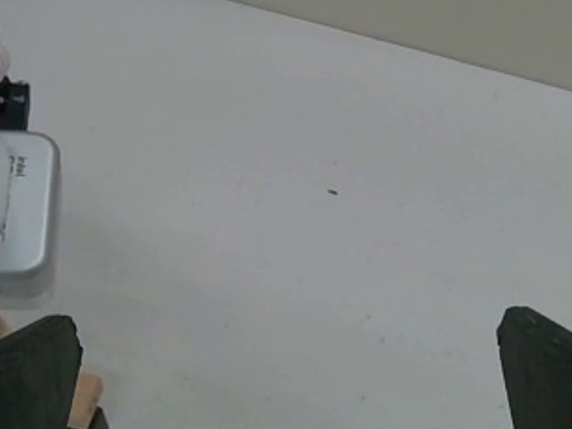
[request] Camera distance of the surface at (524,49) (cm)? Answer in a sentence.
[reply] The camera sees the surface at (524,49) at a depth of 63.1 cm.
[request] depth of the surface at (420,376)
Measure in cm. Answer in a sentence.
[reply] The depth of the surface at (420,376) is 46.0 cm.
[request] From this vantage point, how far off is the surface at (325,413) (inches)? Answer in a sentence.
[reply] The estimated depth of the surface at (325,413) from the camera is 17.4 in.
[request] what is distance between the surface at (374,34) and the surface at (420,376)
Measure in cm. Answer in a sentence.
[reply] distance from the surface at (374,34) to the surface at (420,376) is roughly 34.0 cm
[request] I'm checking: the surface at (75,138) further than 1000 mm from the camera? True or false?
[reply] False
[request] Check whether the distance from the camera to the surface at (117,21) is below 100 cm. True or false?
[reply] True
